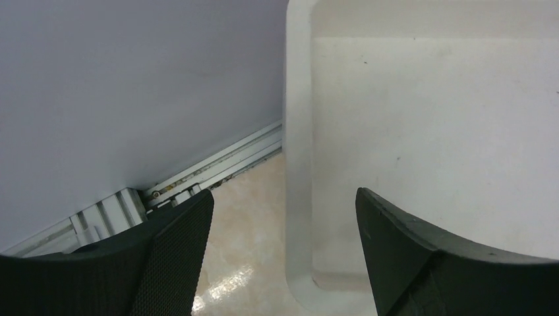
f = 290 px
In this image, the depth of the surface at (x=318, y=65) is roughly 20.2 centimetres.
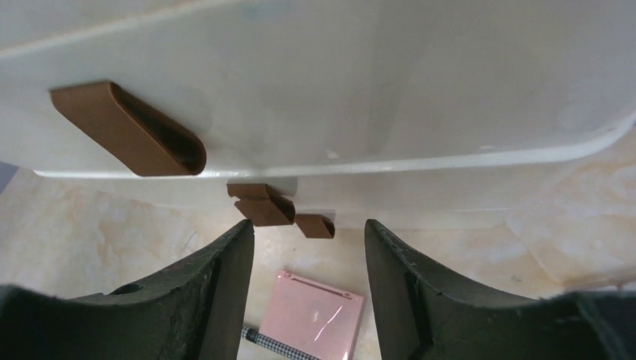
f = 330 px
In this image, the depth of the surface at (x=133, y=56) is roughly 6.6 centimetres.
